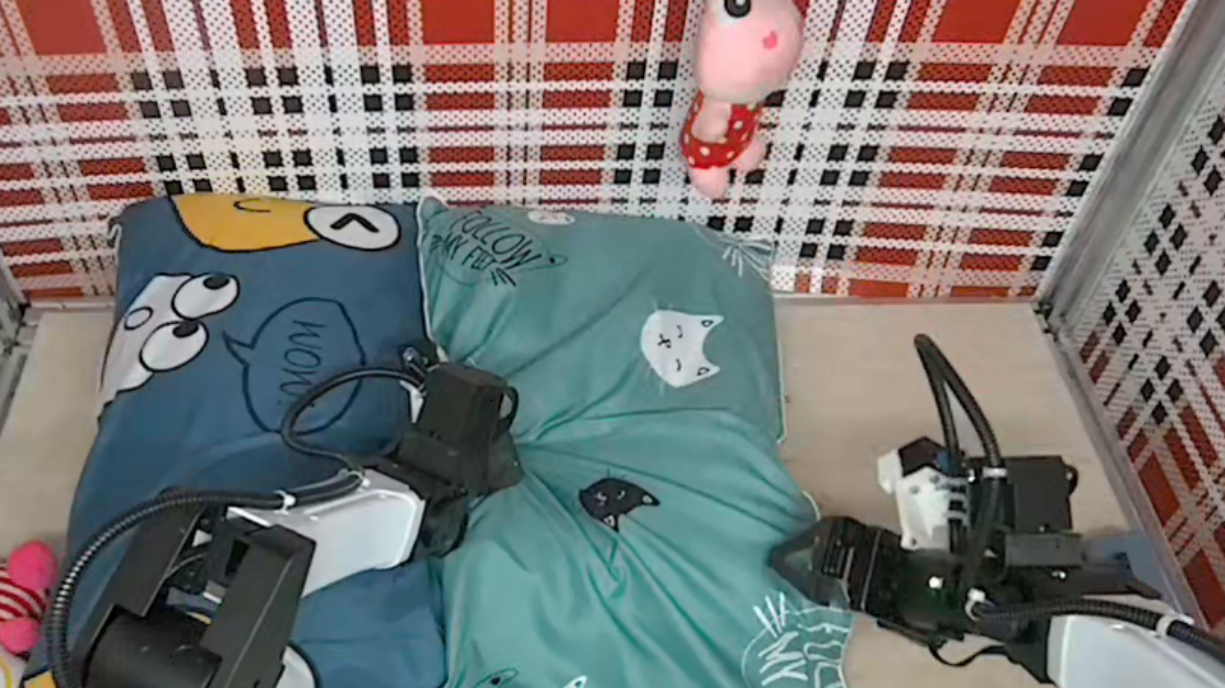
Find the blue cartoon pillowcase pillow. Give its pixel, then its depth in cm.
(250, 343), 99.6 cm
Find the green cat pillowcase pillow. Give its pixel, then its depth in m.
(628, 628), 0.908 m
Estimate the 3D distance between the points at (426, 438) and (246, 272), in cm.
32.6
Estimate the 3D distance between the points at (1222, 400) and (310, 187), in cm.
90.6
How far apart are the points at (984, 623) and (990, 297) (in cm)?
67.5
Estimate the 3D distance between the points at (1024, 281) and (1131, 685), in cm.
77.9
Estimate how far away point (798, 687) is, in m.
0.900
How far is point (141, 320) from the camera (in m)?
1.034
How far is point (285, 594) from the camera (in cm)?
57.8
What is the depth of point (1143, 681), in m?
0.568
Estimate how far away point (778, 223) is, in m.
1.229
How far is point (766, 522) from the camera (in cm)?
93.3
